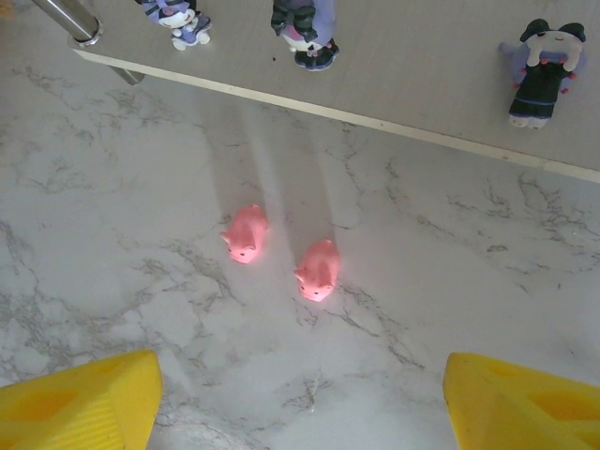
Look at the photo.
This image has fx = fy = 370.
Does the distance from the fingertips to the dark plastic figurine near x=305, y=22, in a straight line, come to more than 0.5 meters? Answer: no
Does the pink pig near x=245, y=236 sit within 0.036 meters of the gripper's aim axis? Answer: no
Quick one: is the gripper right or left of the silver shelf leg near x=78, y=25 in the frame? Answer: right
